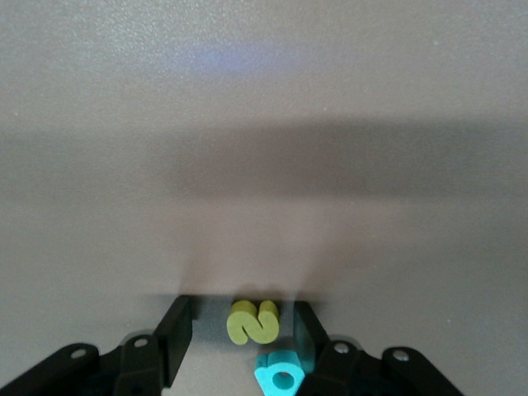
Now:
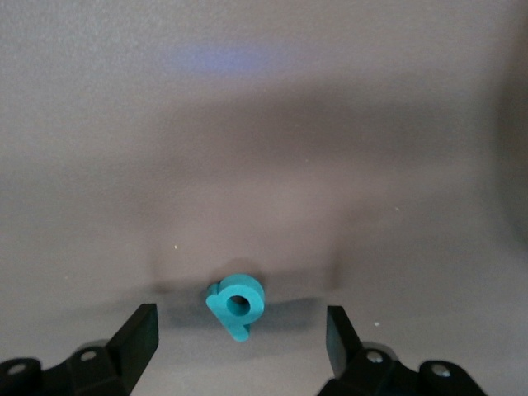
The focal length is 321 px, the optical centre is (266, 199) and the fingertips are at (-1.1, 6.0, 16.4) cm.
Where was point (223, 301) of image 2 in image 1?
[271, 374]
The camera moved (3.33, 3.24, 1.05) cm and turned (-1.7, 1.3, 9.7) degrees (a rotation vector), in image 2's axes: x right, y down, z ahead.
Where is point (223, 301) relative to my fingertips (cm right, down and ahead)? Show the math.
Match in image 1: (271, 374)
Lens distortion: small
With the camera's turn undone = (271, 374) rotated by (1.7, -1.3, -9.7) degrees = (292, 359)
Disparity in x = 292 − 223 = 69 px
Pixels from centre = 292 − 266 = 26 px
Depth = (focal length × move right − pixels from centre × move ahead) / disparity = (321 × 3.33 − 26 × 1.05) / 69 = (1068.93 − 27.3) / 69 = 1041.63 / 69 = 15.1 cm
Right of the camera = (x − centre x) × depth / focal length = (223 − 266) × 15.1 / 321 = -2.0 cm
Down from the camera = (y − centre y) × depth / focal length = (301 − 199) × 15.1 / 321 = 4.8 cm
From the fingertips = (right, down, depth) − fingertips = (-2.0, 4.8, 15.1) − (-1.1, 6.0, 16.4) = (-0.9, -1.2, -1.3) cm
Between the fingers? maybe
